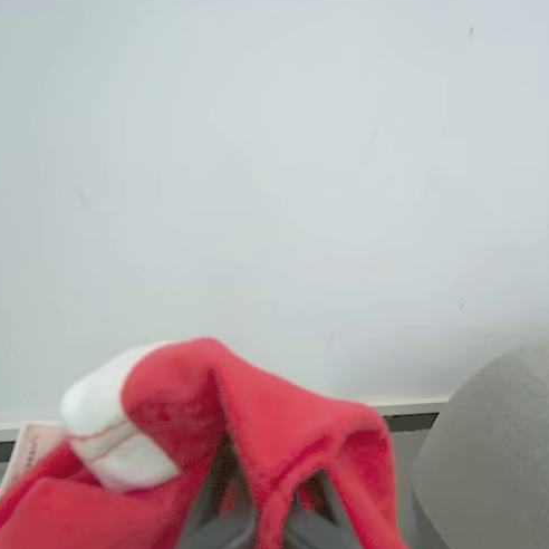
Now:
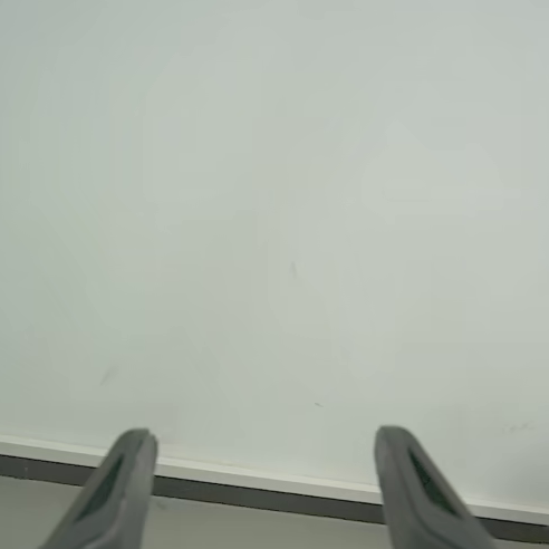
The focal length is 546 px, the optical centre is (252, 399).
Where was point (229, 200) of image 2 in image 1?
out of view
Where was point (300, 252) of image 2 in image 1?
[86, 180]
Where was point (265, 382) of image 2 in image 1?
[82, 325]
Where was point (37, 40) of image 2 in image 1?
out of view
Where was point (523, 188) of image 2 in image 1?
[306, 87]
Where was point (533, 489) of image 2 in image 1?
[369, 385]
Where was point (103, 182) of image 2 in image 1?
out of view
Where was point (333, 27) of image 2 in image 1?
out of view
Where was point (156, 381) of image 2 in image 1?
out of view
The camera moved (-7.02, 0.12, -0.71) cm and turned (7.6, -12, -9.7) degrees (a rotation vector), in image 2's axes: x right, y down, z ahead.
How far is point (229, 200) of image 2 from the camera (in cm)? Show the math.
Same point in image 1: out of view, so can't triangulate
Estimated depth ≈ 59.2 cm
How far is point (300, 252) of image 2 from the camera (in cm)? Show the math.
Same point in image 1: (86, 180)
Lens distortion: small
Corrected for the turn = (86, 180) rotated by (-7.6, 12, 9.7) degrees = (239, 252)
Disparity in x = 239 - 300 = -61 px
Pixels from centre = 239 - 252 = -13 px
Depth = (focal length * move right - pixels from centre * move ahead) / disparity = (546 * (-7.02) - (-13) * (-0.71)) / (-61) = (-3832.92 - 9.23) / (-61) = -3842.15 / (-61) = 63.0 cm
